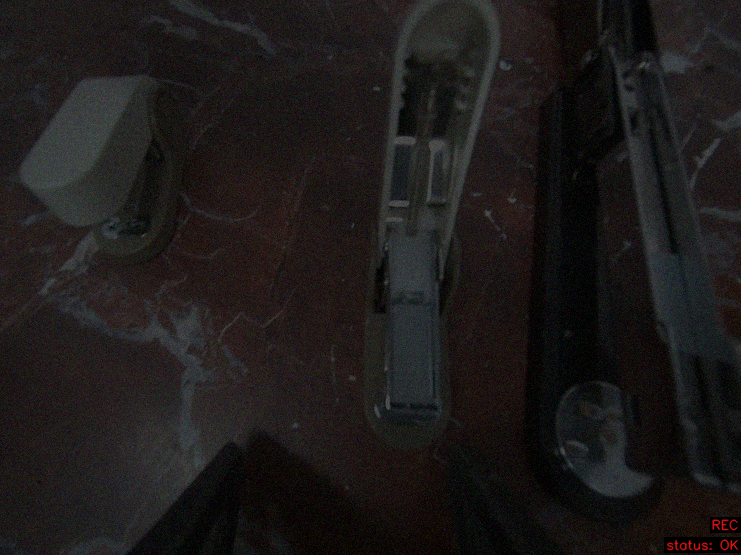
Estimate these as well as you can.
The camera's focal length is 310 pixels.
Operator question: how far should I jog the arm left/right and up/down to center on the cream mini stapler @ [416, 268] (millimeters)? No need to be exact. right by 25, up by 46
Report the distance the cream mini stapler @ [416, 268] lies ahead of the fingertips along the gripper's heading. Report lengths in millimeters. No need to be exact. 27
